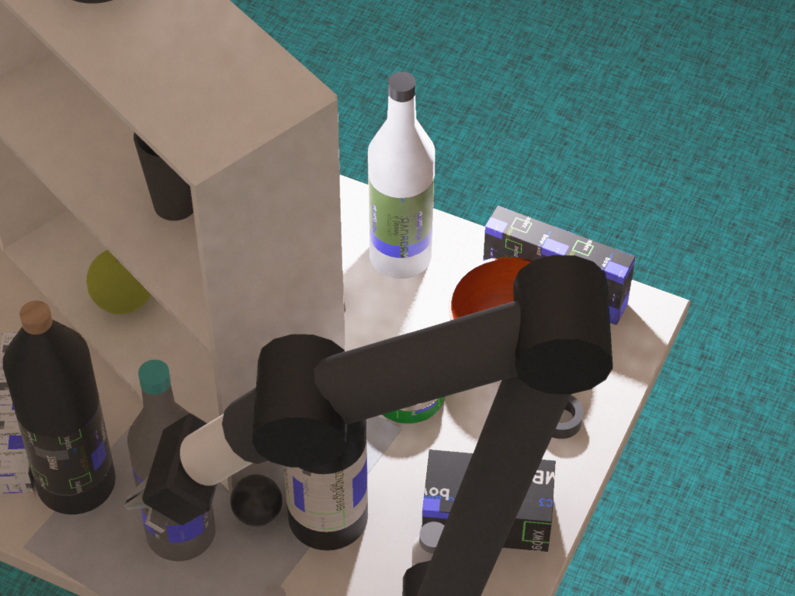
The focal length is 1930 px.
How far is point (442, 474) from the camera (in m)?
2.077
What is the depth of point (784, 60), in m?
3.718
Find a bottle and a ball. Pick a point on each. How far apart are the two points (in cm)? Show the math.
Bottle: at (400, 187), depth ≈ 218.5 cm
Ball: at (256, 500), depth ≈ 206.8 cm
Gap in the image plane ≈ 37.5 cm
Depth gap = 218.5 - 206.8 = 11.7 cm
Total distance = √(gap in the image plane² + depth gap²) = √(37.5² + 11.7²) = 39.3 cm
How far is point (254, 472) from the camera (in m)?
2.119
